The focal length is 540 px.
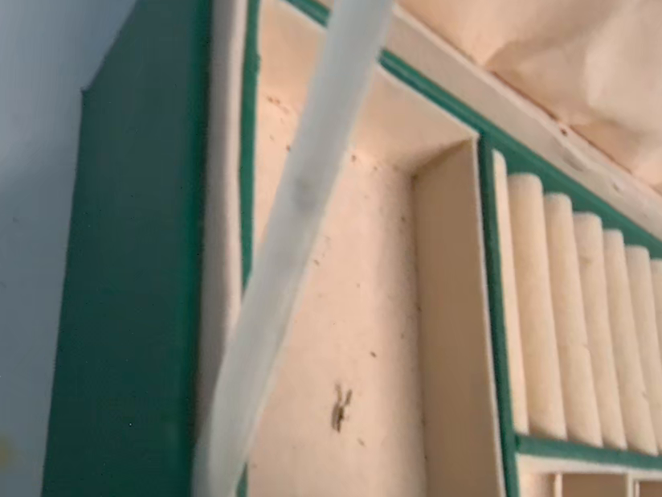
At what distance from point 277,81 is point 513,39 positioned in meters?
0.060

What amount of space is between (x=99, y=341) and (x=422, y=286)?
77 millimetres

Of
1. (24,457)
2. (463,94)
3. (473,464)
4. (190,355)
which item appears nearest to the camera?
(190,355)

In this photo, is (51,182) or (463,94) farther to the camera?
(463,94)

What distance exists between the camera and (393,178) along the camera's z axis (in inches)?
5.57

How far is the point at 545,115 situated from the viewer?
0.159 metres

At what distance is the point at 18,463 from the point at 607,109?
0.167m

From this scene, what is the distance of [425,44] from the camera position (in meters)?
0.127

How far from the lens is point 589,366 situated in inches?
5.91

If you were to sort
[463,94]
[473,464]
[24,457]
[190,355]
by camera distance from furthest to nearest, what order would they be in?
[463,94] > [473,464] > [24,457] > [190,355]

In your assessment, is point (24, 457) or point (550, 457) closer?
point (24, 457)

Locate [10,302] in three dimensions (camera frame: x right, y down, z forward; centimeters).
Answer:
(-6.6, 1.0, 10.2)

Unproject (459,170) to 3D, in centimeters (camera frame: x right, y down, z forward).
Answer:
(2.9, -1.5, 13.8)

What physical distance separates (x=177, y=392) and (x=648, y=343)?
158 mm

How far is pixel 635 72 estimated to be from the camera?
0.160 metres

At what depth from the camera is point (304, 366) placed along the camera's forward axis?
0.107m

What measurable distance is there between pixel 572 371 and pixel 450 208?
0.168 feet

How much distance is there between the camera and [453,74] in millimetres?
134

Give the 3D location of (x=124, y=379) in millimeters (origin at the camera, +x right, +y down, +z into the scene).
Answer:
(-33, 20, 81)

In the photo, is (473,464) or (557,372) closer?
(473,464)

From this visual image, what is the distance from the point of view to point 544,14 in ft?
0.462

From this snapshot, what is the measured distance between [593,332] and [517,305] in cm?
3.1

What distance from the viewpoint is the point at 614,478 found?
0.146m
